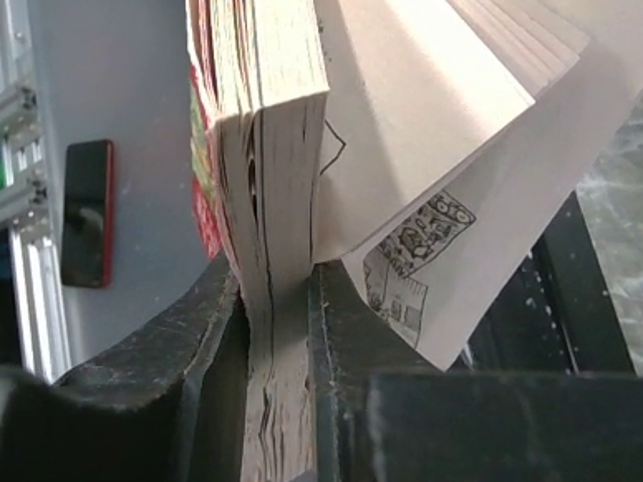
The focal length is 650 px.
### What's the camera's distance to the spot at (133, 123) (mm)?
671 millimeters

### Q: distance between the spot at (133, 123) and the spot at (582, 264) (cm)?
46.0 centimeters

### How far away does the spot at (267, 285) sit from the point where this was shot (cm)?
11.5 centimeters

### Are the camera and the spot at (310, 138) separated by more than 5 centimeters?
yes

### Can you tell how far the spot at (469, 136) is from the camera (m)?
0.113 meters

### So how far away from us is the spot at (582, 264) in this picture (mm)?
435 millimeters

